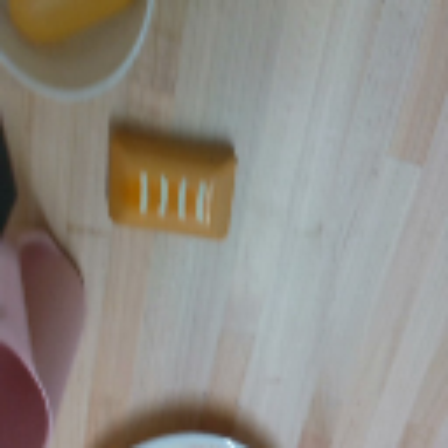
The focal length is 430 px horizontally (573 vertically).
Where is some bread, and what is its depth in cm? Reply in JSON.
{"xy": [173, 180], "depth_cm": 31.2}
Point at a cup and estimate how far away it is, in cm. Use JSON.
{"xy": [43, 341], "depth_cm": 27.8}
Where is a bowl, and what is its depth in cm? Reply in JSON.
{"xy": [71, 57], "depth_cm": 29.4}
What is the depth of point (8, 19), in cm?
28.7
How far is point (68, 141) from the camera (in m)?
0.322
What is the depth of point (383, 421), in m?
0.396
